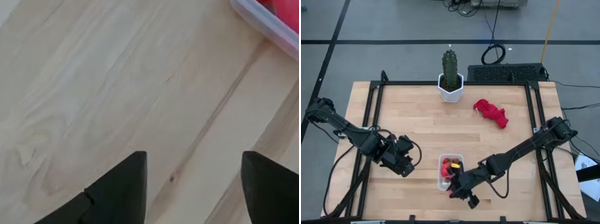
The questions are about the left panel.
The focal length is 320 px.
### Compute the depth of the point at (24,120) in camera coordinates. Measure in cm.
26.4

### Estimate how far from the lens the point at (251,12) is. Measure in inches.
9.0

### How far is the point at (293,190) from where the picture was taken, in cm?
7.3

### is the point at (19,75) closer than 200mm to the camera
No.

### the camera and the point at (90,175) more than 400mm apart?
No.

